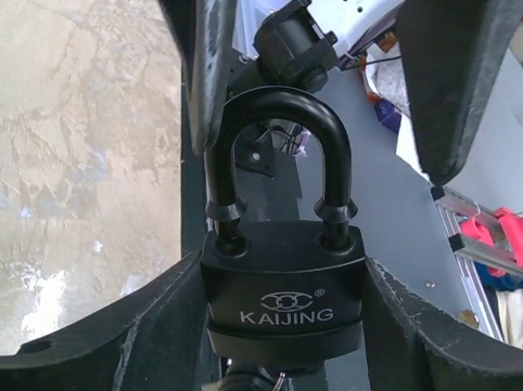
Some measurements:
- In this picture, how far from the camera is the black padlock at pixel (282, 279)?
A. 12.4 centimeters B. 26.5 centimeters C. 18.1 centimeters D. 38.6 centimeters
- A
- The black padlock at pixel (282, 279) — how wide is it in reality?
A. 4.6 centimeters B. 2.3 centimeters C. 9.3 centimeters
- A
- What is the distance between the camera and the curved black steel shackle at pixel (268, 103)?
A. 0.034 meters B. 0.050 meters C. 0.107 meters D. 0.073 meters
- C
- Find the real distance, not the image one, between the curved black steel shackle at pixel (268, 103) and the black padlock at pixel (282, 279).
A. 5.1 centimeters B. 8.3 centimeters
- A
